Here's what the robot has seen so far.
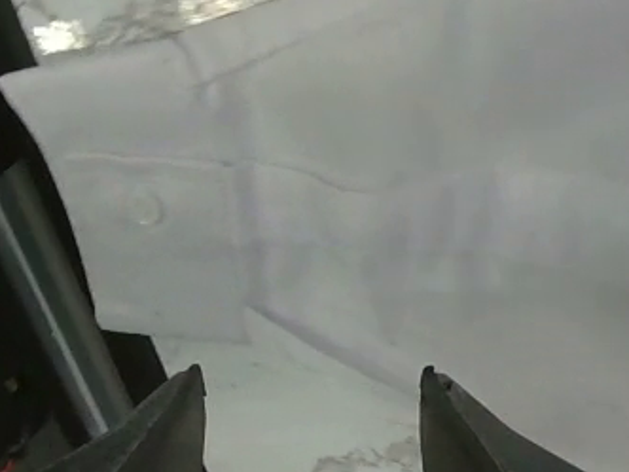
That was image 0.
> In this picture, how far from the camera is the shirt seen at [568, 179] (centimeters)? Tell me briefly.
About 18.9 cm from the camera.
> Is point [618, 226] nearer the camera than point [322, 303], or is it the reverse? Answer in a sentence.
It's point [618, 226].
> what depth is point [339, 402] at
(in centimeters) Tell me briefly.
25.1 cm or so.
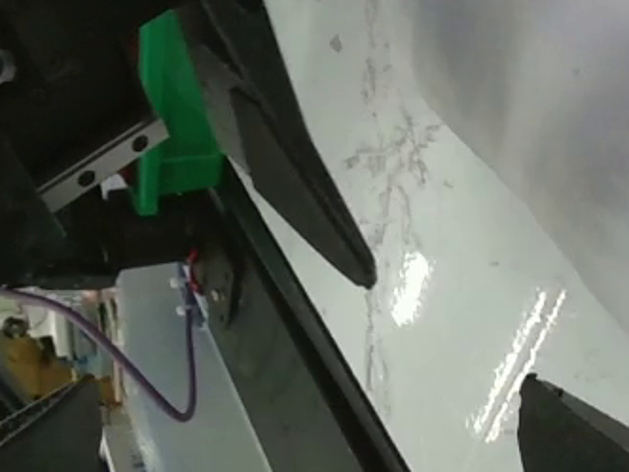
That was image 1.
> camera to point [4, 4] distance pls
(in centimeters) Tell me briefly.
Roughly 17.8 cm.
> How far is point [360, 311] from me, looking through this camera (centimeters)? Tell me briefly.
Estimated at 36.2 cm.
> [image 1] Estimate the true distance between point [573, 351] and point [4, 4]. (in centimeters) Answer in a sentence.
That's roughly 18.7 cm.
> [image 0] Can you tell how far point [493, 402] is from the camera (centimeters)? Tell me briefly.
Somewhere near 23.0 cm.
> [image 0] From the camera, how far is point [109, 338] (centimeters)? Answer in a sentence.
That's 28.8 cm.
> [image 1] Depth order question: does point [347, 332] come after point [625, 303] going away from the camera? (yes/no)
yes
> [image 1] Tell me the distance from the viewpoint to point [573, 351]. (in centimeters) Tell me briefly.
Close to 23.2 cm.
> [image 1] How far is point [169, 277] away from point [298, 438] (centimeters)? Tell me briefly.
29.4 cm or so.
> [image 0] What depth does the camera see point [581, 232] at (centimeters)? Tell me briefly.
Estimated at 19.5 cm.
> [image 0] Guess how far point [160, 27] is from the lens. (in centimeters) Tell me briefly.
Roughly 20.5 cm from the viewpoint.
